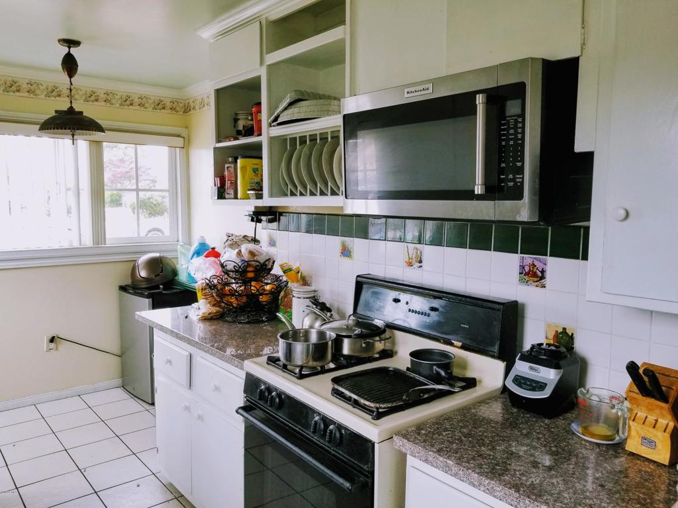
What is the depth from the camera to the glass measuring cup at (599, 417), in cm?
142.5
